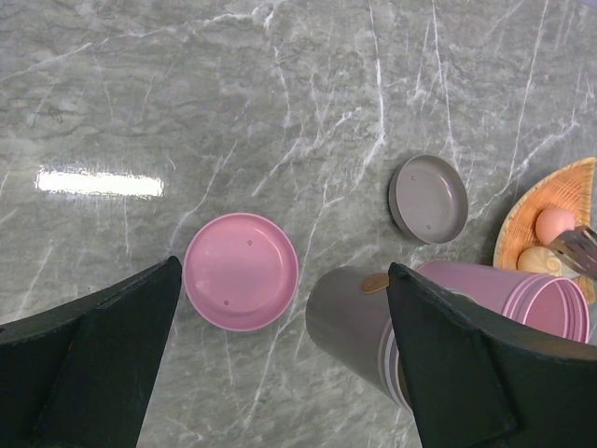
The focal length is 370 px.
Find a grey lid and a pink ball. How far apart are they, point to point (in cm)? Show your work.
Grey lid: pixel (429, 199), depth ≈ 46.2 cm
Pink ball: pixel (553, 223), depth ≈ 52.9 cm
Offset in the image plane ≈ 21.0 cm
Depth offset = 52.9 - 46.2 = 6.7 cm
Total distance = √(offset in the image plane² + depth offset²) = √(21.0² + 6.7²) = 22.0 cm
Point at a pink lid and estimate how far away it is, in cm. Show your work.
Pixel: (241, 272)
Edge pixels: (240, 213), (240, 330)
Size in pixels = 330 - 213 = 117 px
Actual size ≈ 11.3 cm
Distance = focal length × actual size / size in pixels = 370 × 11.3 / 117 = 35.7 cm
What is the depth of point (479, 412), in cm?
7.3
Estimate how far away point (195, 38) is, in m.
0.352
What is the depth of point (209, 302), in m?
0.349
